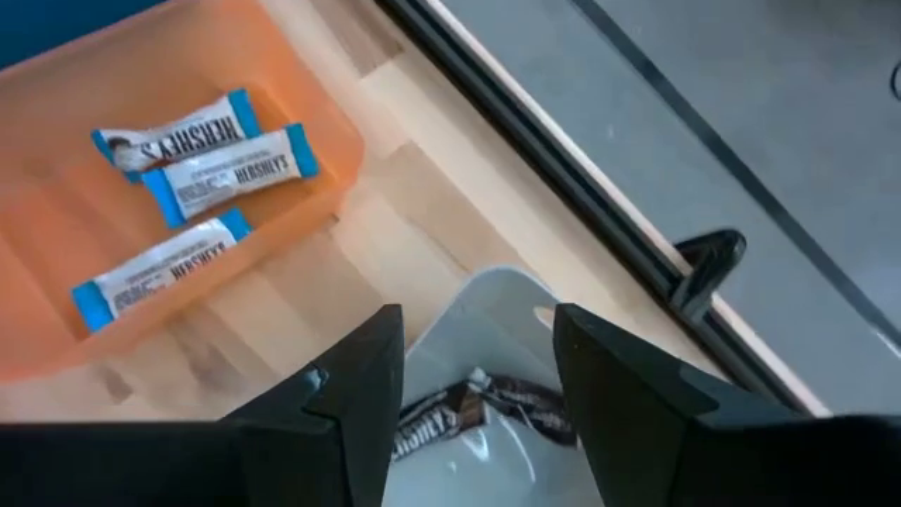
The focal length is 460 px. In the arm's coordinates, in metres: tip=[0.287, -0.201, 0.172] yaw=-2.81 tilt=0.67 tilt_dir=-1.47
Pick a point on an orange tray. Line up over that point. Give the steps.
Orange tray: pixel (148, 69)
Spot straight below the gripper: (415, 363)
Error right in the picture: about -0.154 m
Error up in the picture: about 0.151 m
Picture right, in the arm's axes = (cos(yaw), sin(yaw)) = (cos(-2.81), sin(-2.81)) = (-0.946, -0.326)
Picture up, in the arm's axes = (-sin(yaw), cos(yaw)) = (0.326, -0.946)
Move = error right * picture right + error up * picture up = -0.154 * (-0.946, -0.326) + 0.151 * (0.326, -0.946) = (0.195, -0.093) m
New position = tip + move = (0.287, -0.201) + (0.195, -0.093) = (0.482, -0.294) m
Length of the move = sqrt(0.195^2 + (-0.093)^2) = 0.216 m
Lined up before moving (within 0.02 m)? 0.216 >= 0.02, so no
